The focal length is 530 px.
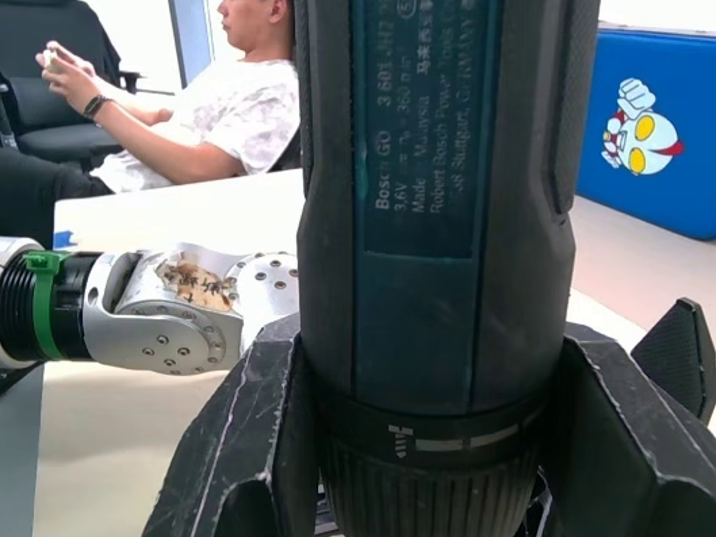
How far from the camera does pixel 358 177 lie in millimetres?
61

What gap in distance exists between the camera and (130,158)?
131.8 centimetres

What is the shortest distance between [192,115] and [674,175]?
1.111 meters

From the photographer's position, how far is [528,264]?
6.1cm

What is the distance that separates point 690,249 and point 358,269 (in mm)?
545

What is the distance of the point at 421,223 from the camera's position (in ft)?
0.196

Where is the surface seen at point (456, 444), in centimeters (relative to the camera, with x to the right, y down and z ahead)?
(1.3, 2.3, 6.8)

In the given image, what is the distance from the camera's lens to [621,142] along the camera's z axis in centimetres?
56.6

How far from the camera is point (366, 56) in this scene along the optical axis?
58 mm

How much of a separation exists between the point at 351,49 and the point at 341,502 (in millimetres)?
67

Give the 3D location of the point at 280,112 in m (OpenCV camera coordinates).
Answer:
(-0.177, -0.360, 1.235)

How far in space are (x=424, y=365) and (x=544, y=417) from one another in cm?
2.4

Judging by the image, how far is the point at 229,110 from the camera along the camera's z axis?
125.5 cm

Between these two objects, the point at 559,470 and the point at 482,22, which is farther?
the point at 559,470

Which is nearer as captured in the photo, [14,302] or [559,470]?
[559,470]

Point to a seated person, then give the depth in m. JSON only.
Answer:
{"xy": [210, 110], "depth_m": 1.283}

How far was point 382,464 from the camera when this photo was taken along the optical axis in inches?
2.85

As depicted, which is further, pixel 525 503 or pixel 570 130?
pixel 525 503
